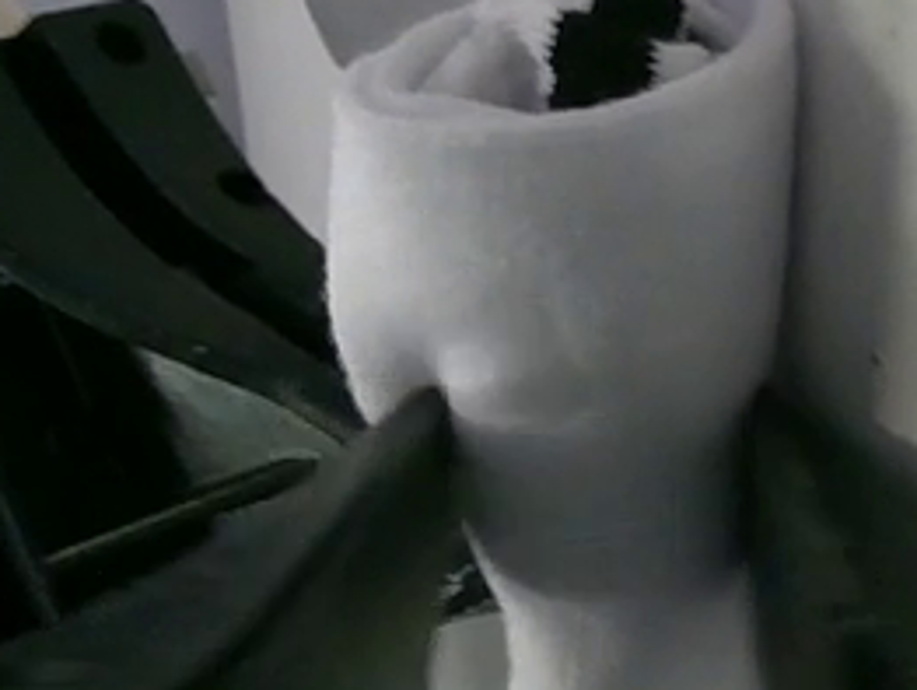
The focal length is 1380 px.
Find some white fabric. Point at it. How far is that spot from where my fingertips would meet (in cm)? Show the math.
Where the fingertips would meet: at (598, 430), depth ≈ 14.9 cm
White fabric: at (568, 274), depth ≈ 12.2 cm
Ahead = object depth - fingertip depth = 12.2 - 14.9 = -2.7 cm
Right of the fingertips ≈ -0.2 cm
Down from the fingertips ≈ -1.7 cm
Distance = √(ahead² + right² + down²) = √((-2.7)² + (-0.2)² + (-1.7)²) = 3.2 cm
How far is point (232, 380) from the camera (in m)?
0.175
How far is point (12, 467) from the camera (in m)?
0.190
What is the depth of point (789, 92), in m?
0.131
